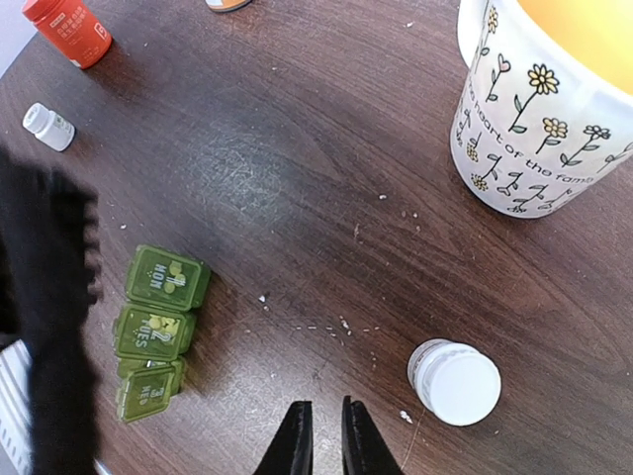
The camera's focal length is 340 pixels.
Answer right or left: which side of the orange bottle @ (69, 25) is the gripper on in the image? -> right
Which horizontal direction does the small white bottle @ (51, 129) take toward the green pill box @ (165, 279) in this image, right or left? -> right
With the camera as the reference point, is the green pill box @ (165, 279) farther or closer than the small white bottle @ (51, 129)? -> closer
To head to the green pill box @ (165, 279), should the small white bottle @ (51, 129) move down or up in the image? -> down
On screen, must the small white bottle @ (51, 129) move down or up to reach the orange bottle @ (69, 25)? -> up
